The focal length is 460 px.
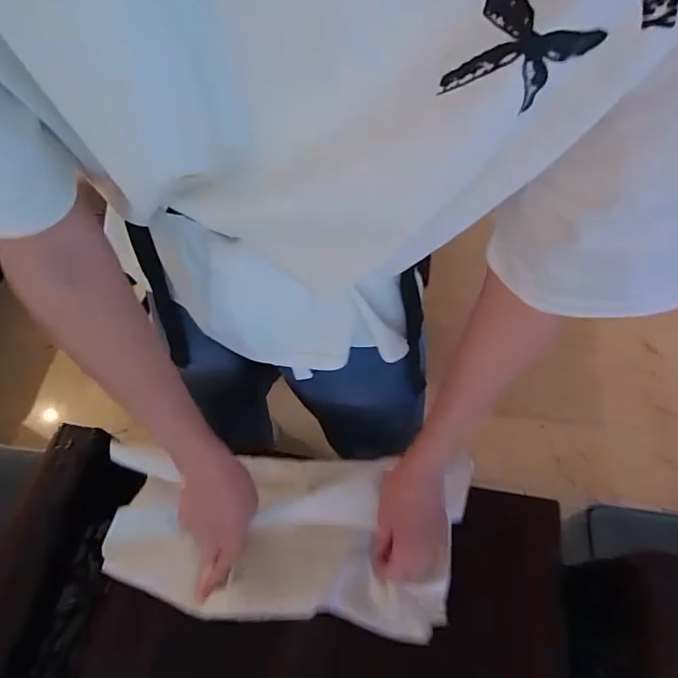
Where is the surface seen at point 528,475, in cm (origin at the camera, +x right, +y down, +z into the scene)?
(37.4, 27.1, 91.6)

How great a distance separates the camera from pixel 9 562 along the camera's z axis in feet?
1.558

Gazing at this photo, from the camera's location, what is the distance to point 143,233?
0.409 meters

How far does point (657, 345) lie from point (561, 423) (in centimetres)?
40.9

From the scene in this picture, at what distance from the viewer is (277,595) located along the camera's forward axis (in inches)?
17.98

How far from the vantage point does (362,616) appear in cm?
44.4

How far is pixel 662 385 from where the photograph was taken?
1283 millimetres

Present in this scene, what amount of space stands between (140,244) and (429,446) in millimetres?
312

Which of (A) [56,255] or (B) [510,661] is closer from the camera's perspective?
(A) [56,255]

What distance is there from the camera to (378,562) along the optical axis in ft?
1.498

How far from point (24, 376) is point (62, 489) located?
1233 millimetres

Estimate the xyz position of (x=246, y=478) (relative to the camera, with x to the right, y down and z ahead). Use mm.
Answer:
(-90, 136, 453)

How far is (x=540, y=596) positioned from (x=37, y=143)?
0.540m

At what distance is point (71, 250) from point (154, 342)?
97mm

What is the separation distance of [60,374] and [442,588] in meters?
1.210

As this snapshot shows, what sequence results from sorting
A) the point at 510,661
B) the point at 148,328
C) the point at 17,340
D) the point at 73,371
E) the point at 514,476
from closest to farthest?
the point at 148,328, the point at 510,661, the point at 514,476, the point at 73,371, the point at 17,340

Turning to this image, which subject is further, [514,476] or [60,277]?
[514,476]

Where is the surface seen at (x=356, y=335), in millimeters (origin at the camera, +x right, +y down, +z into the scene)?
(16, -4, 421)

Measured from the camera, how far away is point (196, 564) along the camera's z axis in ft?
1.605

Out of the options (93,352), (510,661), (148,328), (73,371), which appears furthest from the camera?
(73,371)

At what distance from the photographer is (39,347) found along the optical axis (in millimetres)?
1583

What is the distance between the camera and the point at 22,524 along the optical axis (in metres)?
0.490

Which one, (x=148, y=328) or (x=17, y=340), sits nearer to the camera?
(x=148, y=328)
